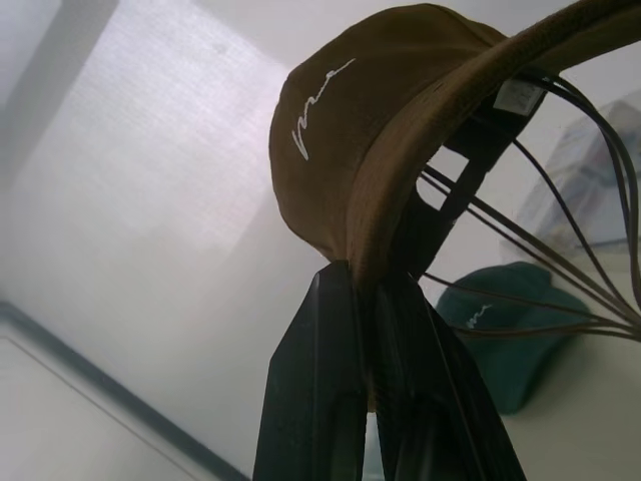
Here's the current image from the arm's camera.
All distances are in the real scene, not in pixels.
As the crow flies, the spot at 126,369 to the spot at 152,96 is 62.3cm.
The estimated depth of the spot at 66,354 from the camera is 93.1cm.
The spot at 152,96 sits 81.2cm from the camera.
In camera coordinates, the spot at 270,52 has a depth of 76.0cm.
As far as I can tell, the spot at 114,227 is 86.6cm from the camera.
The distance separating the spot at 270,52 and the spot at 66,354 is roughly 83.2cm.
